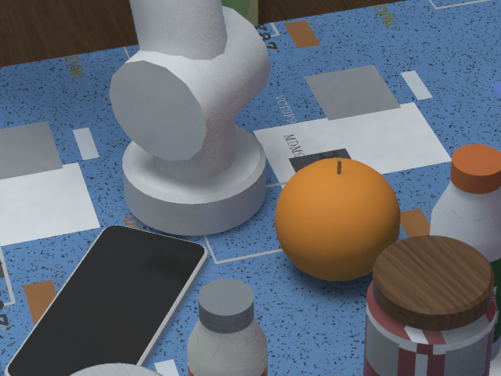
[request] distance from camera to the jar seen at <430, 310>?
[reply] The jar seen at <430, 310> sits about 802 mm away.
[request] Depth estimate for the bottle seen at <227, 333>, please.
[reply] About 847 mm from the camera.
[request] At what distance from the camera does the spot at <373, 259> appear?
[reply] About 1000 mm from the camera.
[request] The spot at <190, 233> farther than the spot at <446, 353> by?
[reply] 250 mm.
